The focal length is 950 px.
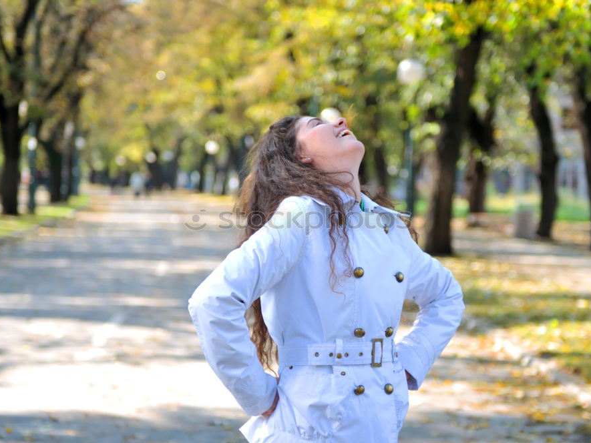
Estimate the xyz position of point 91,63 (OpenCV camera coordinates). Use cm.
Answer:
(-669, -519, 3116)

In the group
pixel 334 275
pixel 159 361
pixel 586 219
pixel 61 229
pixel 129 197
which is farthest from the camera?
pixel 129 197

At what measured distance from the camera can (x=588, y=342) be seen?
9.63m

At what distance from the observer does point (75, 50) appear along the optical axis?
29.9 m

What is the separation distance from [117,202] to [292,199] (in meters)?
52.2

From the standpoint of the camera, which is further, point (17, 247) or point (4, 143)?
point (4, 143)

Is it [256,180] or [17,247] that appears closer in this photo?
[256,180]

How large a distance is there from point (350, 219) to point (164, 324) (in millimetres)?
7959

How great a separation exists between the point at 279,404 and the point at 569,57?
16115 millimetres

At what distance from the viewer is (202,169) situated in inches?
2939

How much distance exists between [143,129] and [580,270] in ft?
188

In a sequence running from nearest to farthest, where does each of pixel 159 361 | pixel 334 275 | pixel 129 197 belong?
pixel 334 275 → pixel 159 361 → pixel 129 197

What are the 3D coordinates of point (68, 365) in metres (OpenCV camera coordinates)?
(-1.92, 1.22, 8.04)

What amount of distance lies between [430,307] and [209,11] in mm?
34224

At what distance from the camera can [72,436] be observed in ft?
19.3

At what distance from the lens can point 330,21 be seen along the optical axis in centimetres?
1880

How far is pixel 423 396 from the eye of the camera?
7.45 m

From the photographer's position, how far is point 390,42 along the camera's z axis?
16621mm

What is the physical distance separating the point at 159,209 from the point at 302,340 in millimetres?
43379

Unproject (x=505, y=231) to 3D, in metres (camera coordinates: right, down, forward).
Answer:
(6.75, 0.31, 30.42)

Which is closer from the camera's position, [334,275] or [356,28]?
[334,275]

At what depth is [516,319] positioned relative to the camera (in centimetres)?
1138

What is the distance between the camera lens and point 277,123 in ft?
9.77
